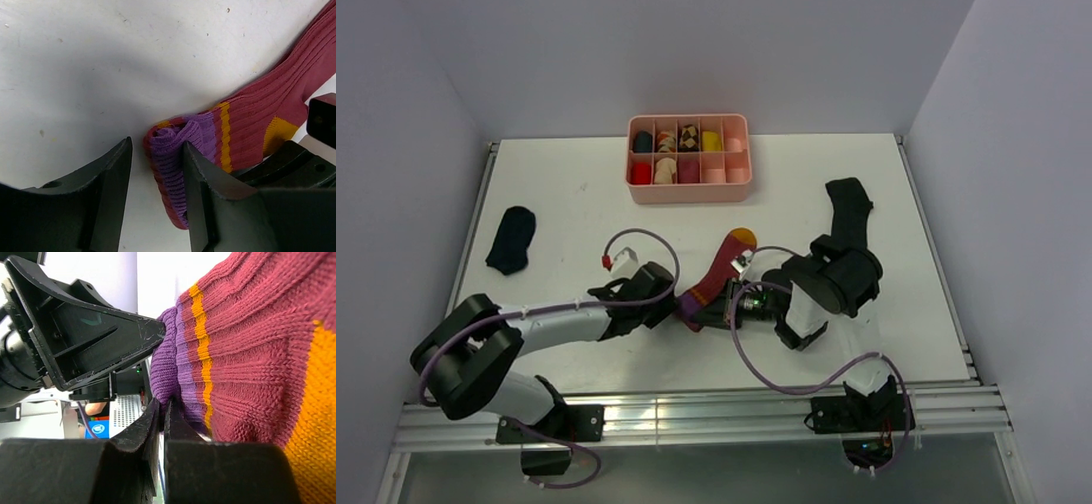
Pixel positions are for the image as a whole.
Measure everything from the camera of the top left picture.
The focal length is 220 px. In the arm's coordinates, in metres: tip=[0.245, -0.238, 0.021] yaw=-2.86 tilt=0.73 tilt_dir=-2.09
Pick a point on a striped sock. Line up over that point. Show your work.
Striped sock: pixel (258, 110)
Going straight down, the gripper lands at: (156, 144)
Error right in the picture ≈ 0.104 m
Error up in the picture ≈ 0.003 m
Picture right, in the arm's axes = (cos(yaw), sin(yaw)) = (cos(-2.86), sin(-2.86)) = (-0.961, -0.278)
Picture up, in the arm's axes = (-sin(yaw), cos(yaw)) = (0.278, -0.961)
Move = error right · picture right + error up · picture up = 0.104 · (-0.961, -0.278) + 0.003 · (0.278, -0.961) = (-0.099, -0.032) m
Goal = tip + move = (0.245, -0.238) + (-0.099, -0.032) = (0.146, -0.270) m
Distance to move = √((-0.099)² + (-0.032)²) = 0.104 m
Already lined up (within 0.02 m)? 0.104 ≥ 0.02, so no
